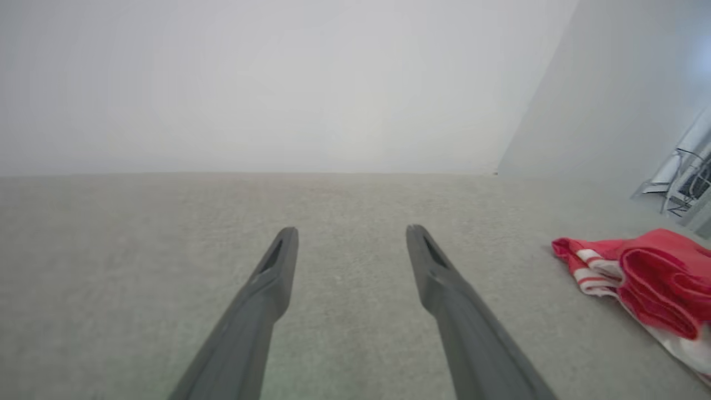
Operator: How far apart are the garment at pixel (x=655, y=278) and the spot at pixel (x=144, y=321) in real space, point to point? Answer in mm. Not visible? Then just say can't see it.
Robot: 325 mm
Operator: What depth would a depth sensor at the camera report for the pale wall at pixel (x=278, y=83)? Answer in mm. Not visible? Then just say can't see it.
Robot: 425 mm
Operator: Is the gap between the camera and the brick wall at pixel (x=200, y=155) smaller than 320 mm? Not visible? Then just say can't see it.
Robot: can't see it
